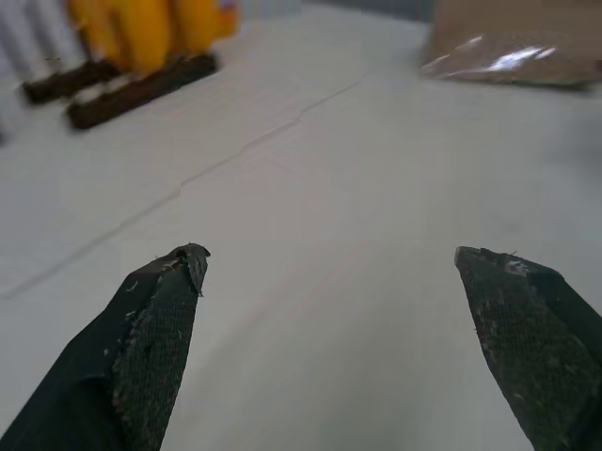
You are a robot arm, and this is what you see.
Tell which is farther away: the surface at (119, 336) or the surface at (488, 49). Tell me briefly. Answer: The surface at (488, 49).
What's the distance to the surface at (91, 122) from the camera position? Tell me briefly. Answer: 15.4 inches, roughly.
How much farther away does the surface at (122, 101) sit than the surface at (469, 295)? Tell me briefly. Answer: Roughly 12.3 inches.
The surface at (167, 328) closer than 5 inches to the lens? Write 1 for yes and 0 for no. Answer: 1
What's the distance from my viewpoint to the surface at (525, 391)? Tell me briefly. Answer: About 2.9 inches from the camera.
